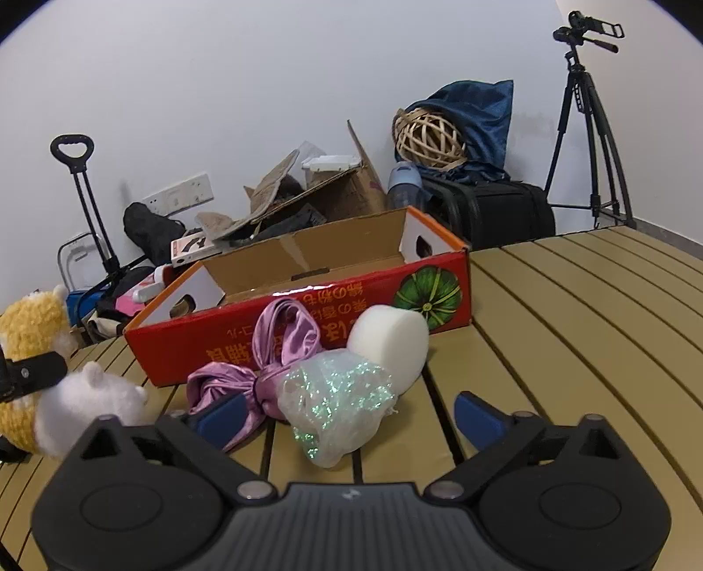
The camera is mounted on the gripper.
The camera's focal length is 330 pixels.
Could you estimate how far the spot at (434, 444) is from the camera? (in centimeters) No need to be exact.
18 centimeters
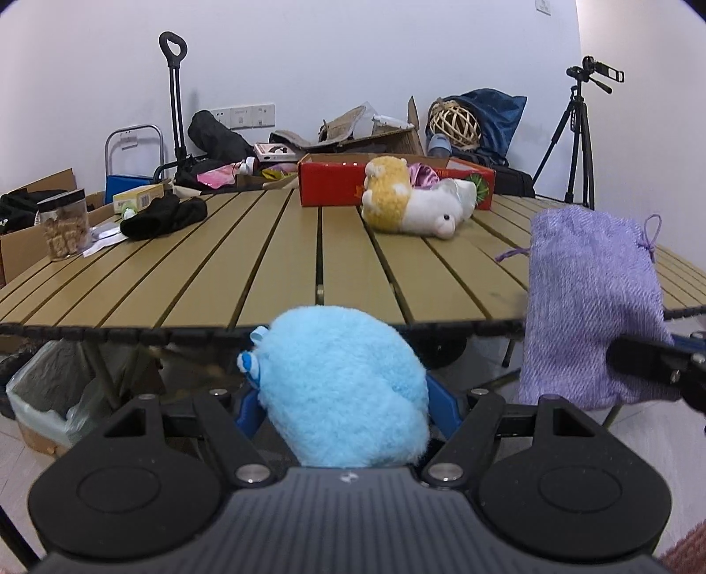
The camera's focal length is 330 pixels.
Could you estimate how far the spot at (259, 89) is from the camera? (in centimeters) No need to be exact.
105 centimeters
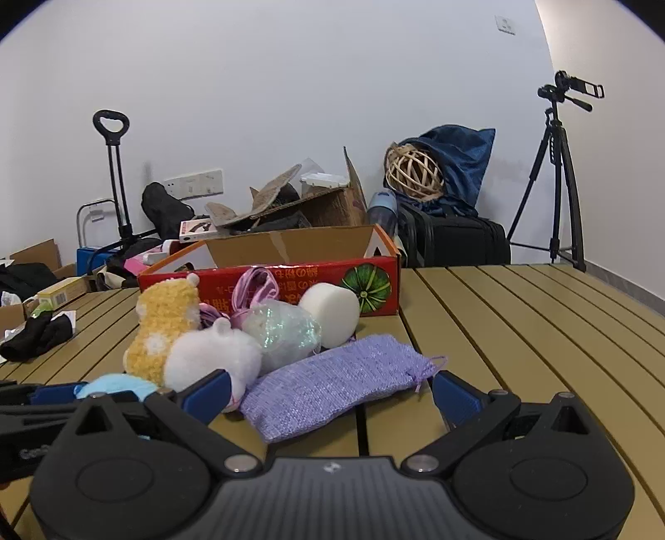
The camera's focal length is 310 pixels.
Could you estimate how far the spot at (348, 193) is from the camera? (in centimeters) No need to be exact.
69 centimeters
